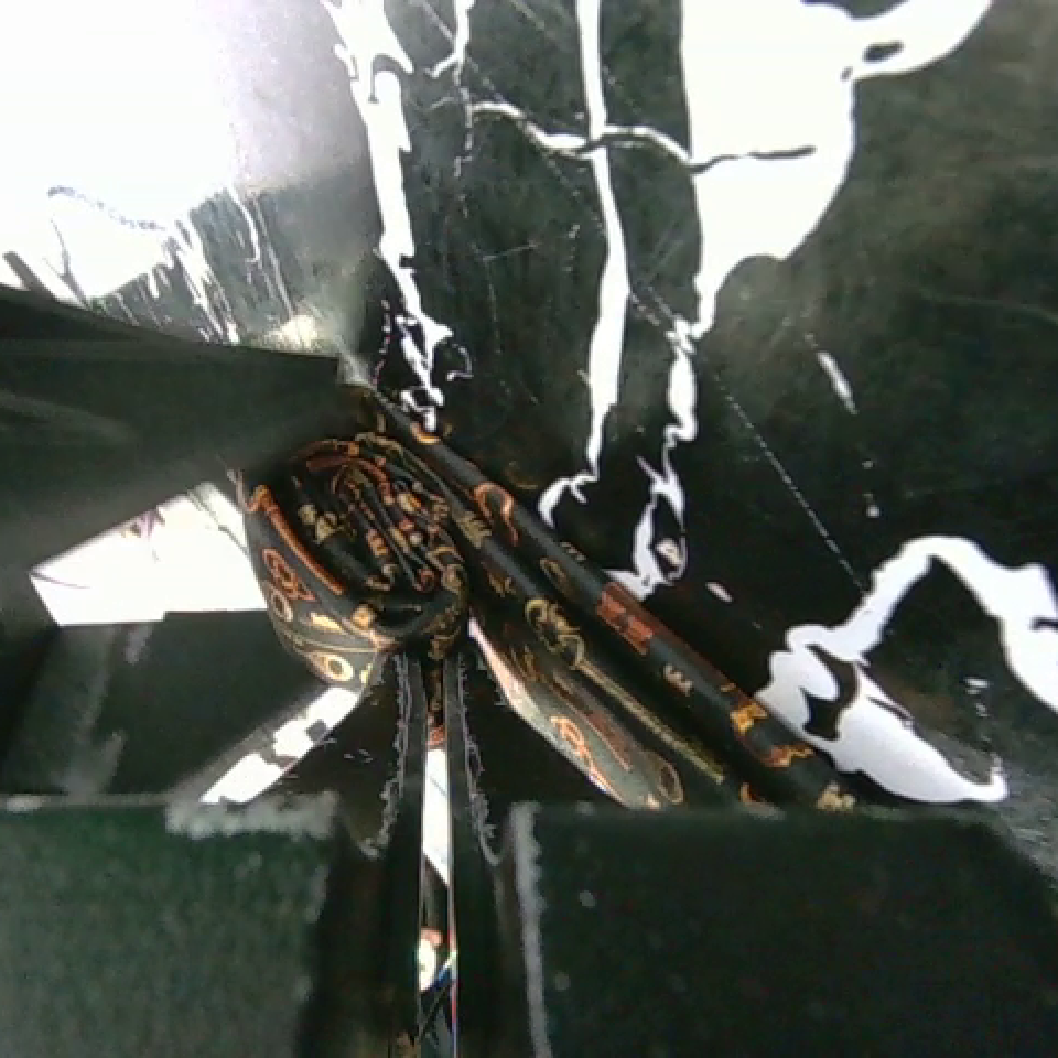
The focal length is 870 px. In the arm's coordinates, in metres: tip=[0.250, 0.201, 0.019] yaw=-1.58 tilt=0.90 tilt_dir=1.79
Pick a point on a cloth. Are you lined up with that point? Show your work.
Cloth: pixel (386, 545)
Spot straight below the gripper: (478, 619)
Offset right in the picture ~ -0.016 m
Offset up in the picture ~ 0.013 m
Picture right, in the arm's axes = (cos(yaw), sin(yaw)) = (cos(-1.58), sin(-1.58)) = (-0.009, -1.000)
Picture up, in the arm's axes = (-sin(yaw), cos(yaw)) = (1.000, -0.009)
Move = offset right * picture right + offset up * picture up = -0.016 * (-0.009, -1.000) + 0.013 * (1.000, -0.009) = (0.013, 0.016) m
Target = tip + move = (0.250, 0.201) + (0.013, 0.016) = (0.263, 0.217) m
Distance to move = sqrt(0.013**2 + 0.016**2) = 0.021 m
Lined up (within 0.02 m)? 0.021 >= 0.02, so no
